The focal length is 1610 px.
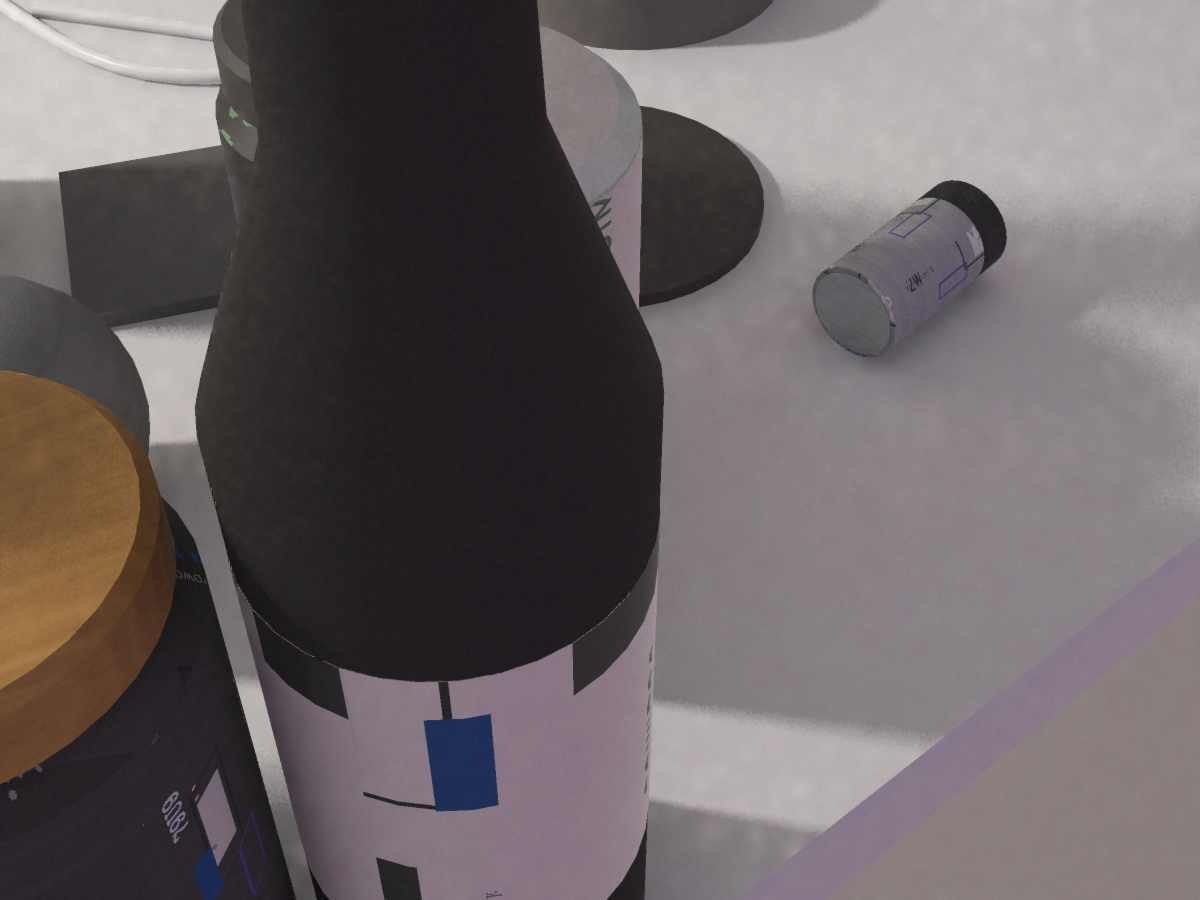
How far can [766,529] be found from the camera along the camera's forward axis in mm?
373

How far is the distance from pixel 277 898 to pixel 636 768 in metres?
0.063

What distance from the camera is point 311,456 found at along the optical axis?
0.182 m

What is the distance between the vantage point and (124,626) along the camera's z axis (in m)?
0.193

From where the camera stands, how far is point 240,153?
1.092 feet

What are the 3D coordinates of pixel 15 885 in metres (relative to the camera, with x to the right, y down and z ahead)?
(-0.072, 0.053, 0.197)

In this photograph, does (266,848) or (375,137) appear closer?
(375,137)

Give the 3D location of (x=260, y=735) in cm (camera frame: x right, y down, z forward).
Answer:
(-7.0, 5.9, 33.3)

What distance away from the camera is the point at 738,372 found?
40.9 cm

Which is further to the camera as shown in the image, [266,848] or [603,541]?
[266,848]

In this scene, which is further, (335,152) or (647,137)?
(647,137)

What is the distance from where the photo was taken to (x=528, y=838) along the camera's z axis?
0.234 m

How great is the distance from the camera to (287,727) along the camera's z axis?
22.8cm

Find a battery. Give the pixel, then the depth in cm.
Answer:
(909, 268), 40.0 cm

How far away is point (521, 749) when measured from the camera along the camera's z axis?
217 mm

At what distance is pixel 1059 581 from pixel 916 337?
3.32 inches

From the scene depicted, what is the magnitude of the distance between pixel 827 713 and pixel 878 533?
53mm

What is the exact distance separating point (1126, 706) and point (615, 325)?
1394mm
